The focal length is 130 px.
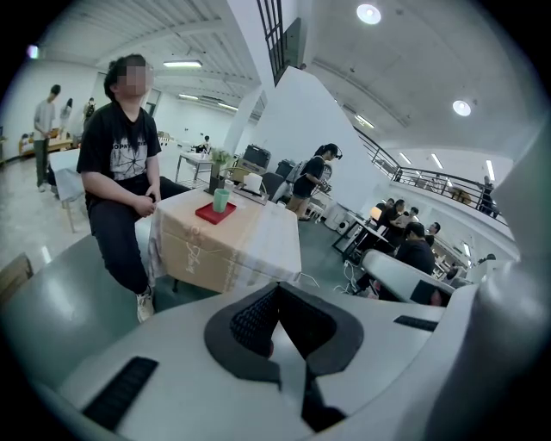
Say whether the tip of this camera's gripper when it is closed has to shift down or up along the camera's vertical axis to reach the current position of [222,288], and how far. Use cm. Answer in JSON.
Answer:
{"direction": "down", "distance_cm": 23.4}

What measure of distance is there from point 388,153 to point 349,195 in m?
3.393

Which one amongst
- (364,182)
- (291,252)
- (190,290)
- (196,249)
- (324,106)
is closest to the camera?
(196,249)

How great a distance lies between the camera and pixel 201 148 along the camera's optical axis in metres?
4.003

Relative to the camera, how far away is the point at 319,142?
2964 mm

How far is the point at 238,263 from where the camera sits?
1.393 ft

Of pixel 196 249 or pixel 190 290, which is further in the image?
pixel 190 290

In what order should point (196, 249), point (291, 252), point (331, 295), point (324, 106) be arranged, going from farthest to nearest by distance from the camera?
point (324, 106) > point (291, 252) > point (196, 249) > point (331, 295)

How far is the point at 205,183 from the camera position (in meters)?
2.412

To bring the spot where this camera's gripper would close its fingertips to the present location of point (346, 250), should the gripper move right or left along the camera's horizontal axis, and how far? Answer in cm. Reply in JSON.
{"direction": "right", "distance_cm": 140.2}

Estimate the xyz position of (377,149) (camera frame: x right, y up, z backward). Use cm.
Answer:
(409.4, 285.0, -410.5)

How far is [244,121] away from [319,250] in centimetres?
292.2

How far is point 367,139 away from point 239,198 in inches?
230.28

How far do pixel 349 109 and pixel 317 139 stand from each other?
113.48 inches

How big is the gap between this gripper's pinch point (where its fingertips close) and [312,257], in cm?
187.4

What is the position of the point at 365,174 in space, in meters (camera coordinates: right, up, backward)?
(2.578, 1.312, -3.230)

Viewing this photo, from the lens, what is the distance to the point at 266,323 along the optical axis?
0.082 meters

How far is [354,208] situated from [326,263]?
2.543 metres

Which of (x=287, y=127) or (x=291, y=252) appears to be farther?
(x=287, y=127)

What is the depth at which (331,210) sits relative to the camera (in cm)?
339.1

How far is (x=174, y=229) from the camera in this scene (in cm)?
39.8

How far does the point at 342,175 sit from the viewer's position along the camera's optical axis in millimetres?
3270

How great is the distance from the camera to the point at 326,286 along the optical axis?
4.626 ft

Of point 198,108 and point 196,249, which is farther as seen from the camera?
point 198,108

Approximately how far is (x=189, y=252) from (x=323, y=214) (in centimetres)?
336.4

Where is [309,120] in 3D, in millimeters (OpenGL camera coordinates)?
(828, 2503, -2747)

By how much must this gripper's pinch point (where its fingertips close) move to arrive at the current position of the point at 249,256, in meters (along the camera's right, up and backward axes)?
(-0.098, -0.068, -0.304)
